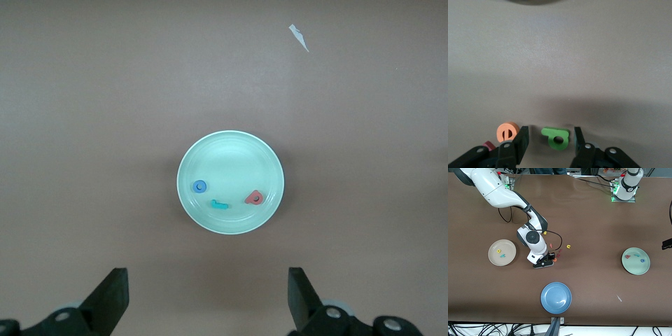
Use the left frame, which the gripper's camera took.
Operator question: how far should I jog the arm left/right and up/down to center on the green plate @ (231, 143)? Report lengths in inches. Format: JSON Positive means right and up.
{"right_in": 1, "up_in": 3}
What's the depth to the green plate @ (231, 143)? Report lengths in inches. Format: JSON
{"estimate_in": 20}
